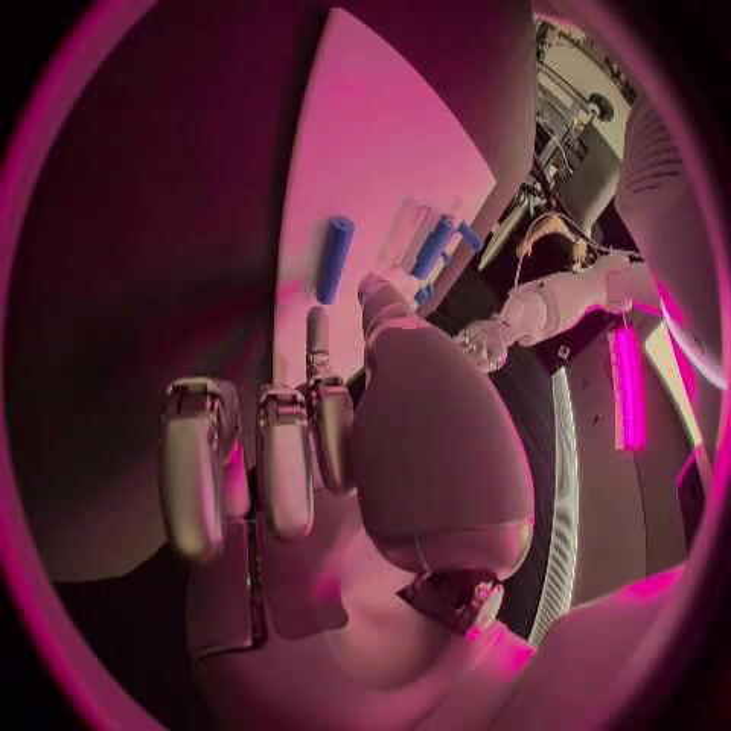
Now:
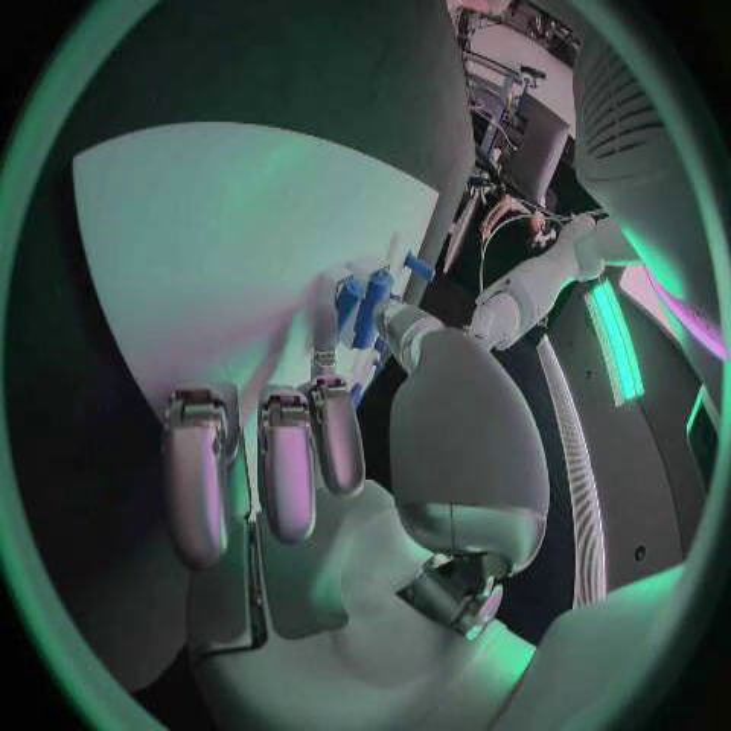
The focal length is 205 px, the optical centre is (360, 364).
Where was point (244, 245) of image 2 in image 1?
[379, 135]
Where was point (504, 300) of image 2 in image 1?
[535, 300]
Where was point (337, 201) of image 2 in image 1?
[433, 144]
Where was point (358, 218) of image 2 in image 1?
[440, 166]
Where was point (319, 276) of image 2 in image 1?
[406, 194]
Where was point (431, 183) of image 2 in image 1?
[493, 168]
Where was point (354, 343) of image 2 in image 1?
[411, 269]
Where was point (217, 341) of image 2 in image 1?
[337, 193]
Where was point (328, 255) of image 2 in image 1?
[416, 181]
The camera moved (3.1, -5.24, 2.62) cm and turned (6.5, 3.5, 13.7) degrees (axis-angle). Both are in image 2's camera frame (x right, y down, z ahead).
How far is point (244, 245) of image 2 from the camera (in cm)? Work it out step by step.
Same point in image 1: (379, 135)
Lens distortion: too large to triangulate
Depth ≈ 7.4 cm
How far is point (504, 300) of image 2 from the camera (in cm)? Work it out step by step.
Same point in image 1: (535, 300)
Lens distortion: too large to triangulate
Depth ≈ 36.7 cm
